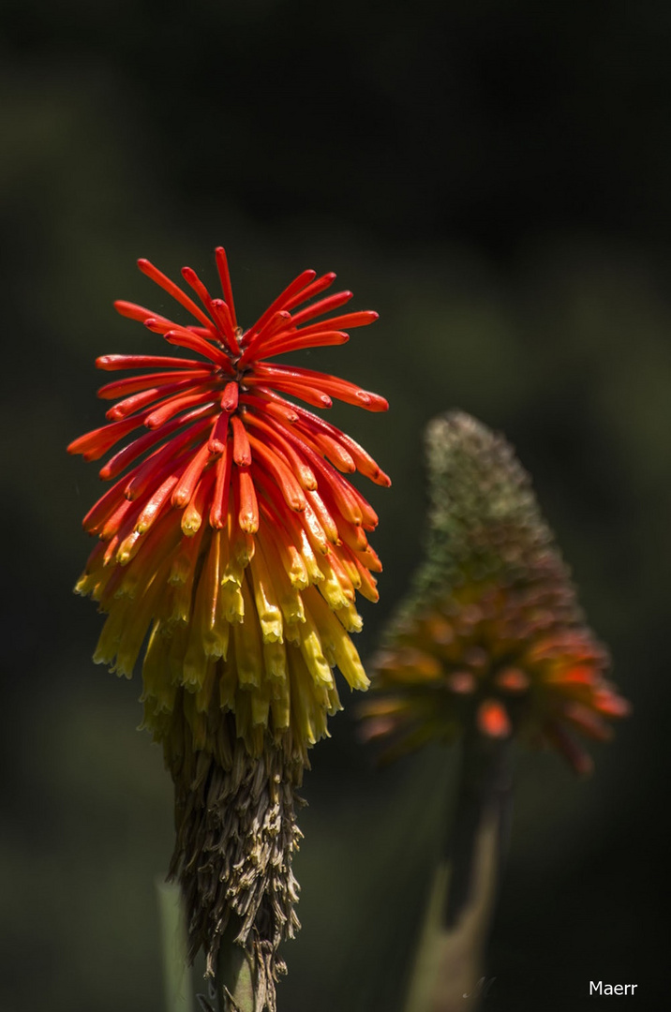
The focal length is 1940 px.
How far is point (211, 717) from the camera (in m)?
0.436
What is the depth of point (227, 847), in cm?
43.4
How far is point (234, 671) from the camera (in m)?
0.437
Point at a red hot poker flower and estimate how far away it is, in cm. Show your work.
Pixel: (232, 582)
Edge pixels: (220, 254), (263, 1007)
Size in the image = √((263 − 220)² + (1007 − 254)²) = 754 px
Real size ≈ 17.0 cm
Distance = focal length × real size ÷ size in the image = 1940 × 17.0 ÷ 754 = 43.7 cm
